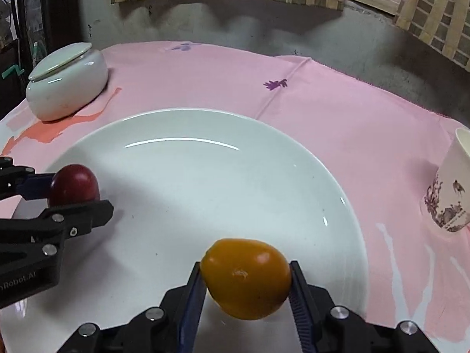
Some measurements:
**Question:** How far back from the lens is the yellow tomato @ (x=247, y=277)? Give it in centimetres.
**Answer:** 9.8

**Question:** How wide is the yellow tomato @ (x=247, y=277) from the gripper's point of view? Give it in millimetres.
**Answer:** 40

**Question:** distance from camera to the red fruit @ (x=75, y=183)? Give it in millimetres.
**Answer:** 122

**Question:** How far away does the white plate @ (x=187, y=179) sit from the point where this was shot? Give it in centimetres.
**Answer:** 18.1

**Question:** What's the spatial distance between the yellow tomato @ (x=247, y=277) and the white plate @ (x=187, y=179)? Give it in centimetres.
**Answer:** 10.9

